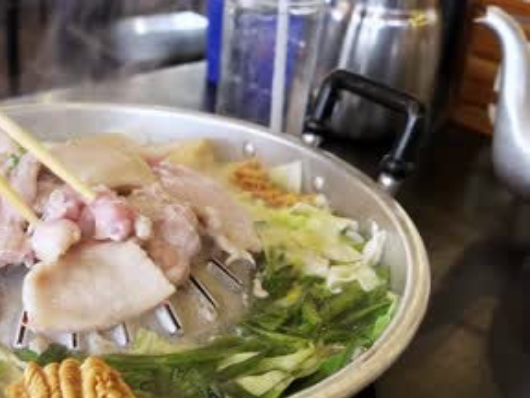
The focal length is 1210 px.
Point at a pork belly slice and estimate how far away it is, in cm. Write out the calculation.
Pixel: (92, 288)
Opposite edges: (23, 303), (162, 273)
Apparent size = sqrt((162 - 23)^2 + (303 - 273)^2) = 142 px
Real size: about 6.9 cm
Depth = focal length * real size / apparent size = 1210 * 6.9 / 142 = 58.8 cm
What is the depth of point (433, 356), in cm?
68.1
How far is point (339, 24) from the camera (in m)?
0.94
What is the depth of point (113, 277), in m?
0.59
